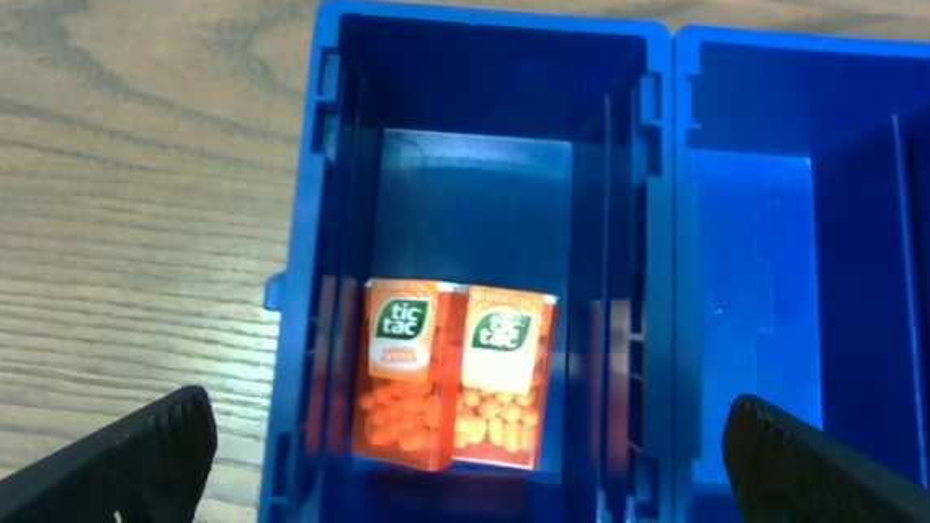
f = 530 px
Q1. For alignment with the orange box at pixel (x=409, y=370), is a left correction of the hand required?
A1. yep

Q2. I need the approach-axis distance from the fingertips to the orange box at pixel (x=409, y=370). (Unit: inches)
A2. 2.6 inches

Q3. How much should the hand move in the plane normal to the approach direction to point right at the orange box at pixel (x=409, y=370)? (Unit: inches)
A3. left by 0.8 inches; down by 1.8 inches

